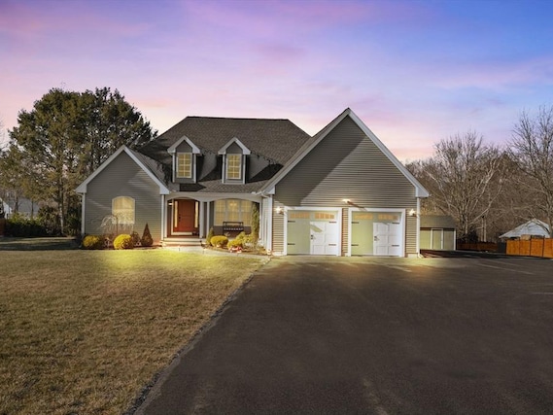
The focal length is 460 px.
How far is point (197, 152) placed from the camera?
86.3 ft

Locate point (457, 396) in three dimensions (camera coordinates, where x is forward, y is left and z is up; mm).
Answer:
(5405, -2081, -2173)

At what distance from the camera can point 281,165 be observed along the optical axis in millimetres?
27376

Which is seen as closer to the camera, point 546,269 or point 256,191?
point 546,269

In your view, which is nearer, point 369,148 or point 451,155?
point 369,148

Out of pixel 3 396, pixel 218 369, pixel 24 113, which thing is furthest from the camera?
pixel 24 113

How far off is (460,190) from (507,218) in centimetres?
595

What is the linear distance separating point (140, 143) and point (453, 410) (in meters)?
40.9

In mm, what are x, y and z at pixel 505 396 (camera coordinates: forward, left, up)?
(5451, -2657, -2185)

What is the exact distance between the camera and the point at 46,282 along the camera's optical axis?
42.6ft

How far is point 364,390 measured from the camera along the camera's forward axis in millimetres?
5479

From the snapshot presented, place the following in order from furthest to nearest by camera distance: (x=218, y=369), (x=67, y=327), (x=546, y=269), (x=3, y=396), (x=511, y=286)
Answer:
(x=546, y=269) > (x=511, y=286) > (x=67, y=327) > (x=218, y=369) > (x=3, y=396)

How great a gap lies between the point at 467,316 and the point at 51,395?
8.04 metres

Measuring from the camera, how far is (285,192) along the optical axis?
73.2ft

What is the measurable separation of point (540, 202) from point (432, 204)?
68.9 feet

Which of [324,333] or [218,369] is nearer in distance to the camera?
[218,369]

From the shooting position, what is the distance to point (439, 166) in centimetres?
5234

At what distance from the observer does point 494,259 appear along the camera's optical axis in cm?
2481

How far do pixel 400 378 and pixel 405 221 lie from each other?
57.5 ft

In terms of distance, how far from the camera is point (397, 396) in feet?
17.5

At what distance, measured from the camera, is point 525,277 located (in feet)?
53.7

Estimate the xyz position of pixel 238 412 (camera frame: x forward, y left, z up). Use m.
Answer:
(4.75, 0.39, -2.10)

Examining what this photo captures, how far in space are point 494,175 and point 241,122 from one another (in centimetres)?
3129
